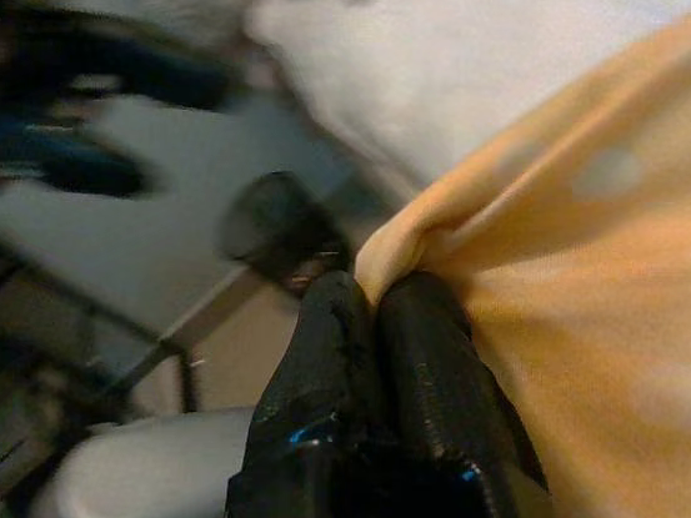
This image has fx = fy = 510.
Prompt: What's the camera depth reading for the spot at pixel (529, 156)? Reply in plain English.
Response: About 81 mm from the camera.

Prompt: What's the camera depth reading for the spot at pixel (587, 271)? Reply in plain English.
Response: About 86 mm from the camera.

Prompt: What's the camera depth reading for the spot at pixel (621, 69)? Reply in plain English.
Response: About 85 mm from the camera.

